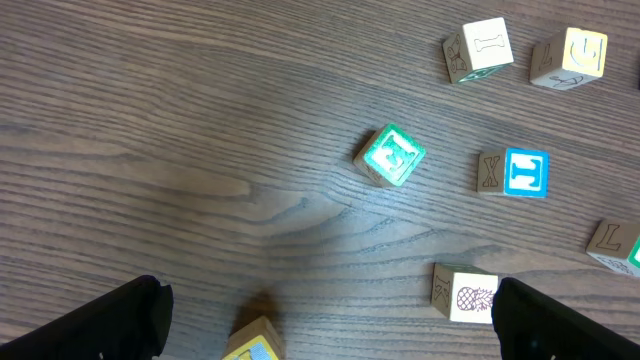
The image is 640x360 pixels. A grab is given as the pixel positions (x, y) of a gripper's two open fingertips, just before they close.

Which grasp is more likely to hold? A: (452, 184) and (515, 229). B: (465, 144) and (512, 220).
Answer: B

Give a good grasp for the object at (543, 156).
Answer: [[497, 122], [505, 226]]

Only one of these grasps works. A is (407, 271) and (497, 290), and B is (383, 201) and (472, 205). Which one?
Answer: A

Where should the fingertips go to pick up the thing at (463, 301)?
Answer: [[415, 264], [491, 304]]

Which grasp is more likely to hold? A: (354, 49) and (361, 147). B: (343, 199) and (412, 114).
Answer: B

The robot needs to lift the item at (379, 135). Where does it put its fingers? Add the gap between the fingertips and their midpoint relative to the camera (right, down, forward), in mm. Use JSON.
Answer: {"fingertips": [[352, 133], [411, 184]], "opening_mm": 54, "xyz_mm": [42, -16, 224]}

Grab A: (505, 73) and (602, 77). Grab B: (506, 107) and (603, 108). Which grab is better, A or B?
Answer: A

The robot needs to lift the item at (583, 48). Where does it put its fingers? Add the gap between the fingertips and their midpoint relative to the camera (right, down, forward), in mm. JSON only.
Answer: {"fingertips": [[507, 51], [601, 83]], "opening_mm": 80, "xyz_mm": [176, -85, 242]}

